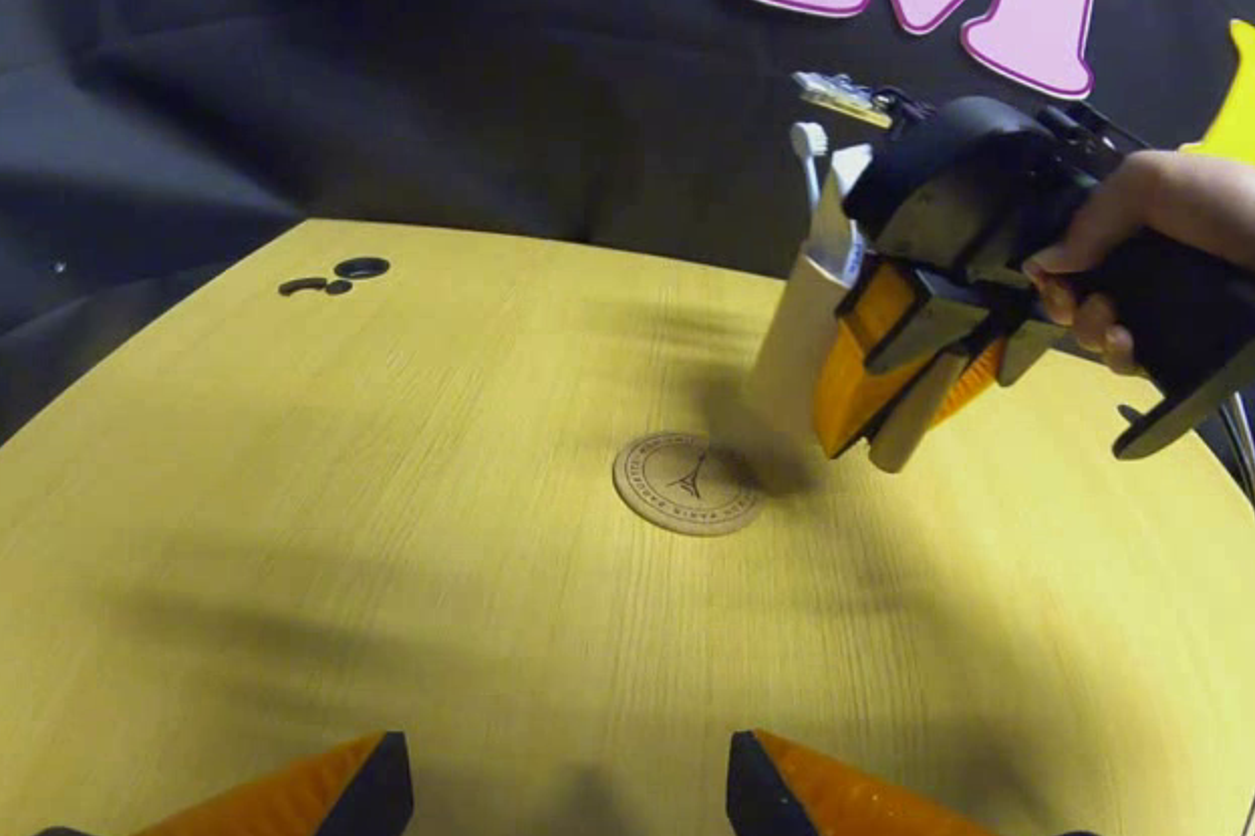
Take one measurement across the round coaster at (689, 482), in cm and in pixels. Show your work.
Actual span: about 8.9 cm
Edge pixels: (619, 453), (754, 516)
Span in the image = sqrt((754 - 619)^2 + (516 - 453)^2) = 149 px
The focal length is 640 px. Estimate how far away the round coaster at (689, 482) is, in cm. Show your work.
Distance = focal length * actual span / span in the image = 640 * 8.9 / 149 = 38.2 cm
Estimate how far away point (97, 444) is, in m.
0.319
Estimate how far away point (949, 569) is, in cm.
33.2
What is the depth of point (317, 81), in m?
0.452
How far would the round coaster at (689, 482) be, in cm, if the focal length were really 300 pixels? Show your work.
Distance = focal length * actual span / span in the image = 300 * 8.9 / 149 = 17.9 cm
